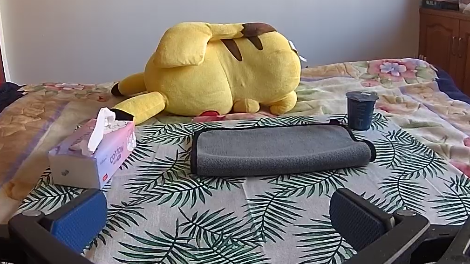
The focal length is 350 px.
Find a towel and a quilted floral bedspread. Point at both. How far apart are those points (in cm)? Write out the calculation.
Towel: at (281, 150), depth ≈ 55.6 cm
Quilted floral bedspread: at (423, 105), depth ≈ 82.1 cm
Offset across the image ≈ 45.5 cm
Depth offset = 82.1 − 55.6 = 26.5 cm
Total distance = √(offset across the image² + depth offset²) = √(45.5² + 26.5²) = 52.7 cm
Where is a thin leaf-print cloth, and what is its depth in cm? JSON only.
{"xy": [218, 222], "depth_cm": 40.1}
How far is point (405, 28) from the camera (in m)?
1.82
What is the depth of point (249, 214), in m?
0.41
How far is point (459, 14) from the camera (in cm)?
142.6
